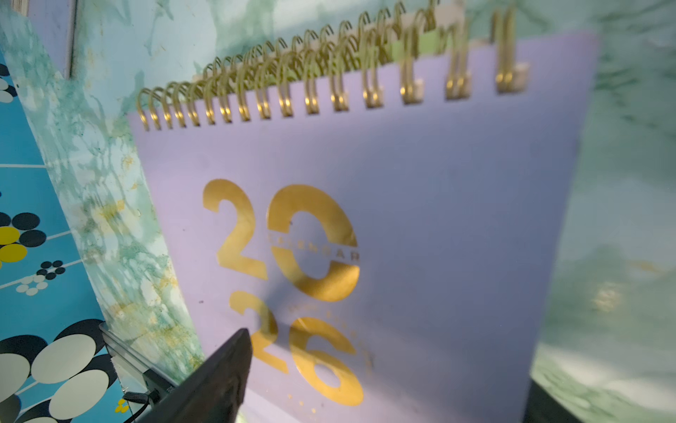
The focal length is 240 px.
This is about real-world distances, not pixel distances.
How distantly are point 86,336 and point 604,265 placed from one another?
0.749m

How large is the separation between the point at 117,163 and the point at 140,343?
290 millimetres

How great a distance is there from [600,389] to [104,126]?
1.358ft

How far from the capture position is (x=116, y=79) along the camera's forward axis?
0.211 meters

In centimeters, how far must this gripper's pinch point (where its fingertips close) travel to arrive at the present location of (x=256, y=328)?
4.6

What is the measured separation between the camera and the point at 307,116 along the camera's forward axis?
2.50 inches

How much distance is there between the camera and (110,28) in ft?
0.643

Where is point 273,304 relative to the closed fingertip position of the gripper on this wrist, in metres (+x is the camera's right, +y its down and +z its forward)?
(-0.032, -0.014, 0.002)

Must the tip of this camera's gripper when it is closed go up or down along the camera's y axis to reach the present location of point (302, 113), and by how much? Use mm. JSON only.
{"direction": "up", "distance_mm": 74}

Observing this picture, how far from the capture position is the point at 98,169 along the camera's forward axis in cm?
28.4

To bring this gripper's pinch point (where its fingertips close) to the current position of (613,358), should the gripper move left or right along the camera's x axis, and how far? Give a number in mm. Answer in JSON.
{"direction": "right", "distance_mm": 97}

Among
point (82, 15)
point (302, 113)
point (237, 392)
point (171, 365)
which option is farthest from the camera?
point (171, 365)

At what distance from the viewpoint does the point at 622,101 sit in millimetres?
72

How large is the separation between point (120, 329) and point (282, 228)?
1.793ft

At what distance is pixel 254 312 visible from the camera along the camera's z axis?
4.12 inches

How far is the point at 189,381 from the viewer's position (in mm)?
73

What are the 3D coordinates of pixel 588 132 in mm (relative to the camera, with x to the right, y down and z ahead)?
(77, -23, 77)

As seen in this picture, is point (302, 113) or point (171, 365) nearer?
point (302, 113)

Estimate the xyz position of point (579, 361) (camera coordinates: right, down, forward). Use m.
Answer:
(0.090, 0.057, 0.093)

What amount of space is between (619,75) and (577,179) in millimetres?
30

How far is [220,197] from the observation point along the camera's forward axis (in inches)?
3.50

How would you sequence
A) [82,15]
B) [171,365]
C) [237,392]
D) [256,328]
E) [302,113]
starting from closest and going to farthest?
[302,113] < [237,392] < [256,328] < [82,15] < [171,365]

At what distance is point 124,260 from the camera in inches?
12.52

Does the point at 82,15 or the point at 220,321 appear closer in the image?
the point at 220,321

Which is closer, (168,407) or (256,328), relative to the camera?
(168,407)

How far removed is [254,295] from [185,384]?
0.034 meters

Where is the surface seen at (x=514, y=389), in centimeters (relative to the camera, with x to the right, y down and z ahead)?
(4.6, 4.8, 6.6)
